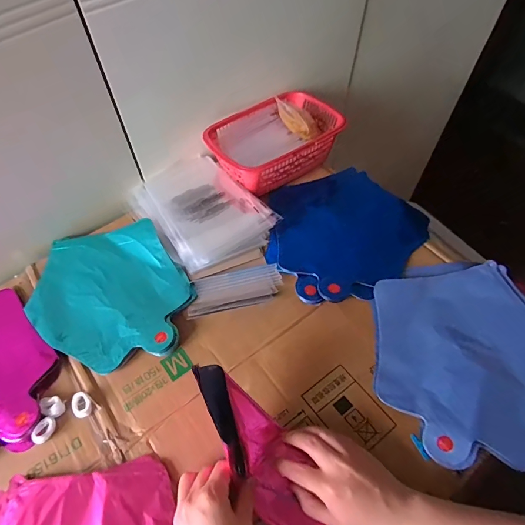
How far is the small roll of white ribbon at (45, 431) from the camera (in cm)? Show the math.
Endpoints: (53, 418), (34, 444)
Actual size ≈ 3.8 cm
Size in pixels = √((53 - 34)² + (444 - 418)²) = 32 px
Focal length ≈ 360 px
Depth = focal length · actual size / size in pixels = 360 · 3.8 / 32 = 42.8 cm
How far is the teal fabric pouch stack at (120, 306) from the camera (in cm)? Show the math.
Endpoints: (29, 321), (186, 273)
Actual size ≈ 23.0 cm
Size in pixels = √((186 - 29)² + (321 - 273)²) = 164 px
Depth = focal length · actual size / size in pixels = 360 · 23.0 / 164 = 50.5 cm
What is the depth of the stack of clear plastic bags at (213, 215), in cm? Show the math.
Endpoints: (172, 165), (245, 252)
Actual size ≈ 17.8 cm
Size in pixels = √((245 - 172)² + (252 - 165)²) = 114 px
Depth = focal length · actual size / size in pixels = 360 · 17.8 / 114 = 56.2 cm
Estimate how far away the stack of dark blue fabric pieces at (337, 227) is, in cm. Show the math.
Endpoints: (269, 238), (429, 238)
Actual size ≈ 24.2 cm
Size in pixels = 429 - 269 = 160 px
Depth = focal length · actual size / size in pixels = 360 · 24.2 / 160 = 54.5 cm
